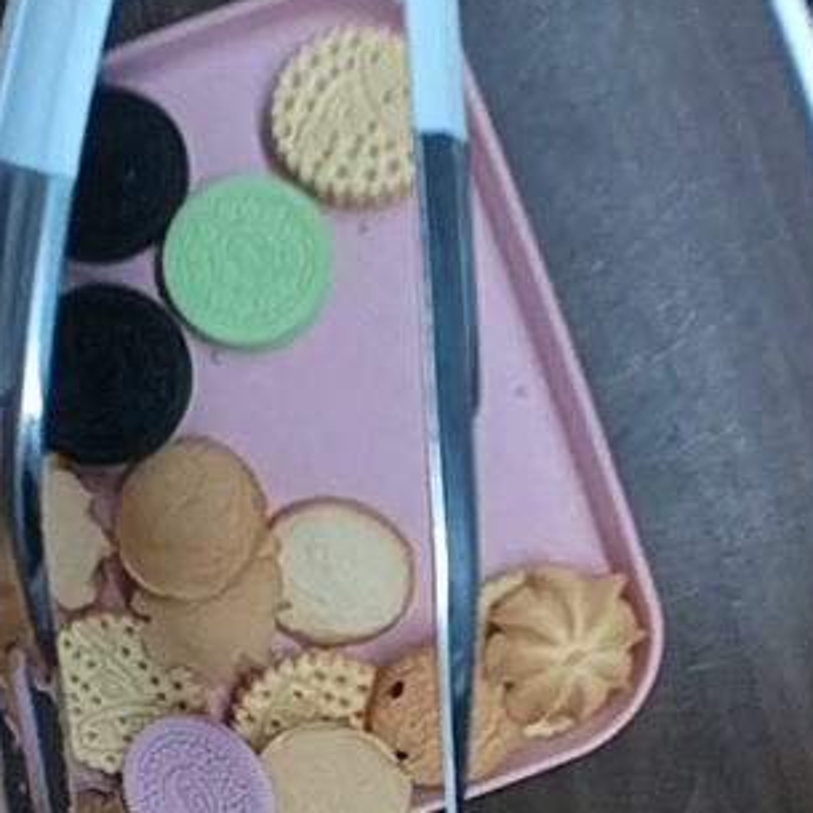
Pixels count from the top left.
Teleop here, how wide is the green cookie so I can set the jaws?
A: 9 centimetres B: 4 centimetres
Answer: B
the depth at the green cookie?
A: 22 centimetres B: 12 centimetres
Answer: A
